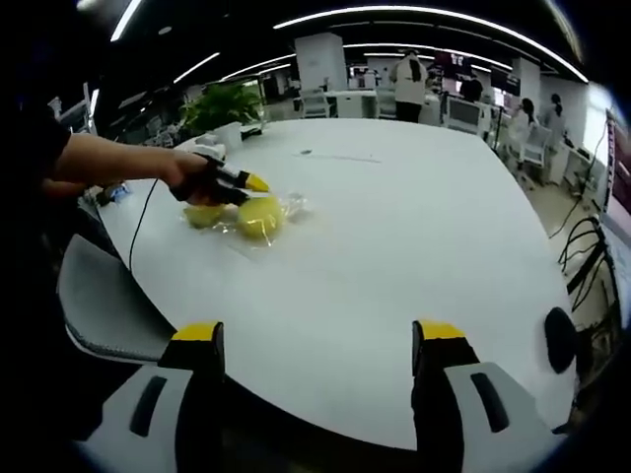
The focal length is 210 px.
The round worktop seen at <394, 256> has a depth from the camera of 28.0 cm.
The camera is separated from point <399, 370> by 16.5 cm.
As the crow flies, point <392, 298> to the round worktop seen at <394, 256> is 6.8 cm.
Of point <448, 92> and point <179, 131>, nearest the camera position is point <448, 92>.
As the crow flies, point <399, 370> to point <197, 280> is 31.1 cm.
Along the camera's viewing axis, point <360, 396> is 15.2 cm out.
